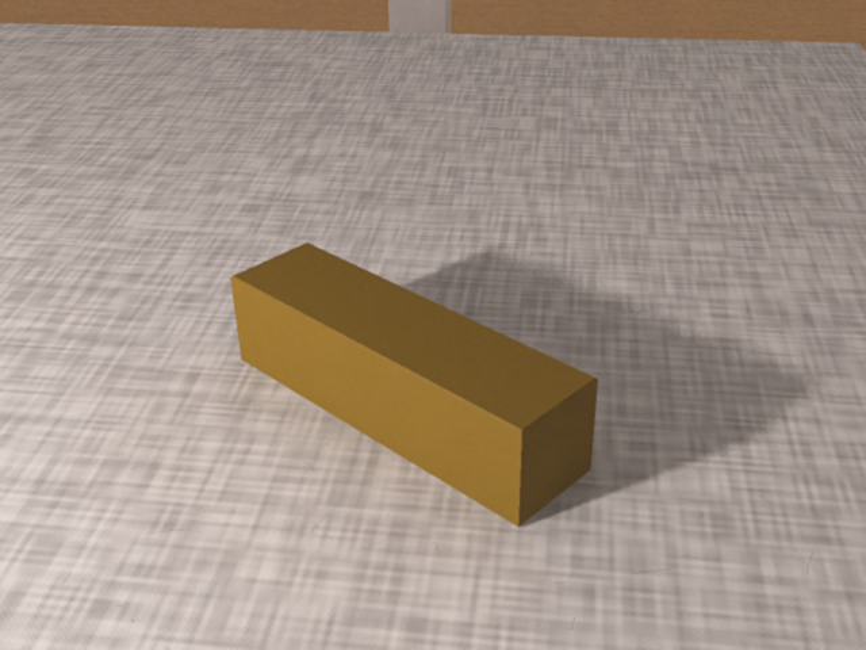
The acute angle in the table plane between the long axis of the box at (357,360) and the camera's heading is 46 deg.
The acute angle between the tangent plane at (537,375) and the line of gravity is 90 deg.
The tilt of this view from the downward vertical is 58 deg.
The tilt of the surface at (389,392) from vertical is 0 deg.
